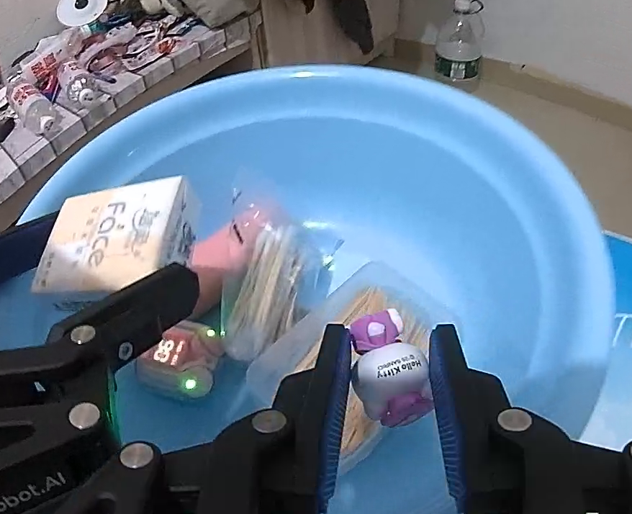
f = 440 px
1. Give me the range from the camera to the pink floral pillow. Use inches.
pink floral pillow not found
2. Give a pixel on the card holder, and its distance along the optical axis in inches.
card holder not visible
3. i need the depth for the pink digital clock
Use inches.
8.1 in
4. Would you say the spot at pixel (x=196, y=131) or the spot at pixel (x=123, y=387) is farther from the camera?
the spot at pixel (x=196, y=131)
